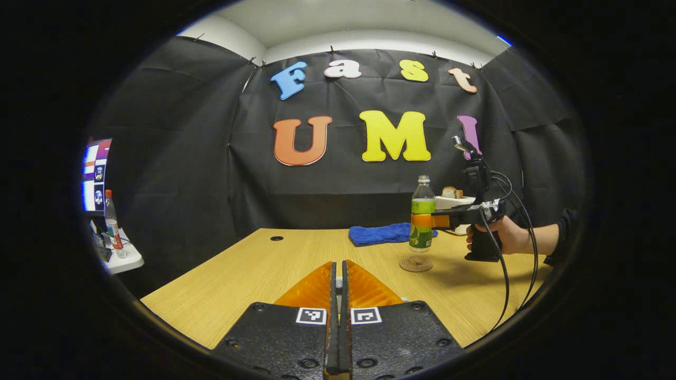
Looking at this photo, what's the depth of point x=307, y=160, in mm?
780 mm

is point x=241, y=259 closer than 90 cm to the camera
Yes

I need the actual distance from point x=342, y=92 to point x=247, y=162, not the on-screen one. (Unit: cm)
67.4 cm

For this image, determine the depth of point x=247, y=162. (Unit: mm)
802 mm

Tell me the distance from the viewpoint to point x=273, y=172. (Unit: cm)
79.6 cm

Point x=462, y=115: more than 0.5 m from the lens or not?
Yes

